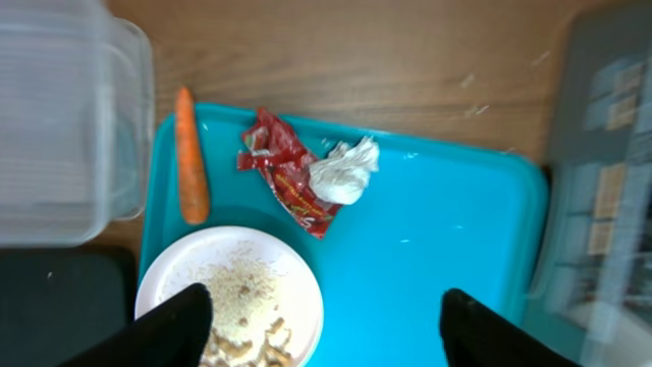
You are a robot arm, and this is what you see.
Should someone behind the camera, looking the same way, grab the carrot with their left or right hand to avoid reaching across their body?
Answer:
Left.
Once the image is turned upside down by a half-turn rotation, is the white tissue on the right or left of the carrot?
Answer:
Left.
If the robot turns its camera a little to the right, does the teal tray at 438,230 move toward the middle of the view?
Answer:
Yes.
